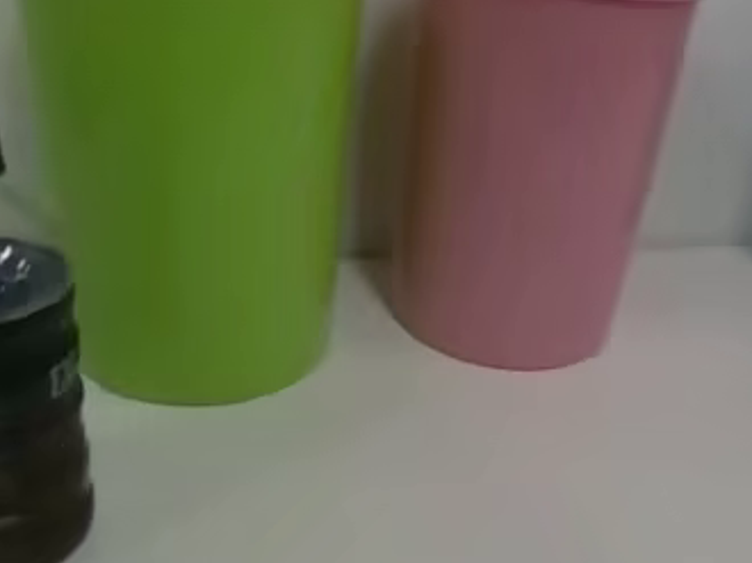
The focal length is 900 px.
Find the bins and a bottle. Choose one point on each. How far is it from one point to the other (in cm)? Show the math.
Bins: at (543, 151), depth ≈ 47.6 cm
Bottle: at (5, 361), depth ≈ 29.9 cm
Offset across the image ≈ 21.8 cm
Depth offset = 47.6 − 29.9 = 17.7 cm
Distance = √(offset across the image² + depth offset²) = √(21.8² + 17.7²) = 28.1 cm
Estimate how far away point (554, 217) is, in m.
0.496
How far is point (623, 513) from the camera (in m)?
0.434
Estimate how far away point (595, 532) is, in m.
0.418
